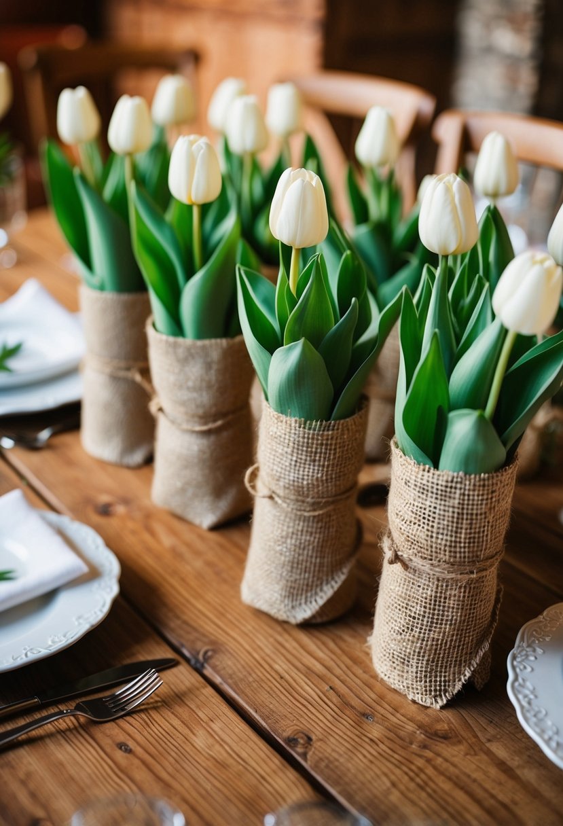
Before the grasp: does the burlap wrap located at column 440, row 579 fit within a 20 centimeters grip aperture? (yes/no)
yes
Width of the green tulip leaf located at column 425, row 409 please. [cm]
3 centimeters
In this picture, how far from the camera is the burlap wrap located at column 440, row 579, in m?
0.91 meters
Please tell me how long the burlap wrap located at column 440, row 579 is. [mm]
161 millimeters
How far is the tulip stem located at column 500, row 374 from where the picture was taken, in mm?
848 millimeters
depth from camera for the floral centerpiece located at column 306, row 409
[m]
0.94 meters
